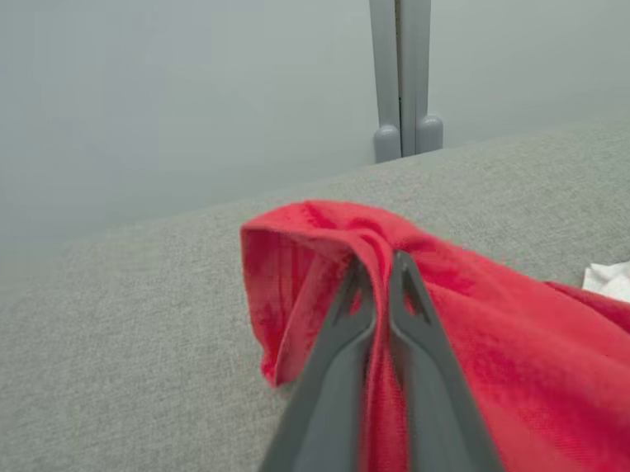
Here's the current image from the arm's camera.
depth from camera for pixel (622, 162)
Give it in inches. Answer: 9.7 inches
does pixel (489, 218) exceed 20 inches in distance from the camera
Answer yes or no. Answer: no
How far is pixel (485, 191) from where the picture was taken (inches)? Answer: 9.8 inches
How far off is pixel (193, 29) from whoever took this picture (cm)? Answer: 46.5 centimeters
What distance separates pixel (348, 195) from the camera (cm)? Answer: 27.6 centimeters
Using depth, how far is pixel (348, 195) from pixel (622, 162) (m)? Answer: 0.190 meters
